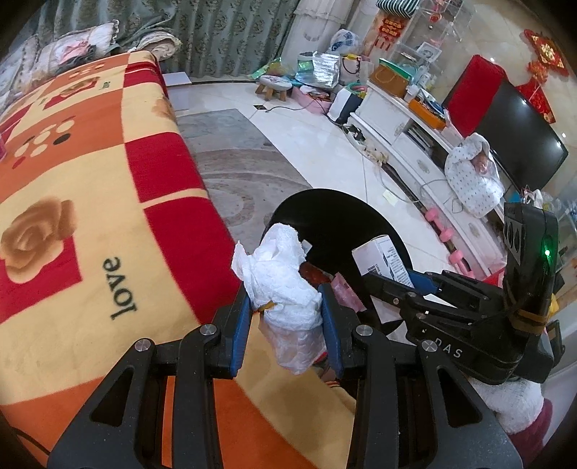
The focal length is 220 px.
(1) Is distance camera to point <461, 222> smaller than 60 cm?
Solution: no
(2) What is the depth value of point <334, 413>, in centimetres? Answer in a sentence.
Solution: The distance between the lens and point <334, 413> is 13.2 cm.
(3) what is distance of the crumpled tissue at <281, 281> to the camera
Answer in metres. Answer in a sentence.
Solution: Looking through the camera, the crumpled tissue at <281, 281> is about 0.098 m away.
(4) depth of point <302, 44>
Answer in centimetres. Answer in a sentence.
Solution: Point <302, 44> appears at a camera distance of 147.9 cm.
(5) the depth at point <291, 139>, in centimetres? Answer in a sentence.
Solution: The camera is separated from point <291, 139> by 124.9 cm.
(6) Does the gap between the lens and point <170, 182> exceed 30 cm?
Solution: no
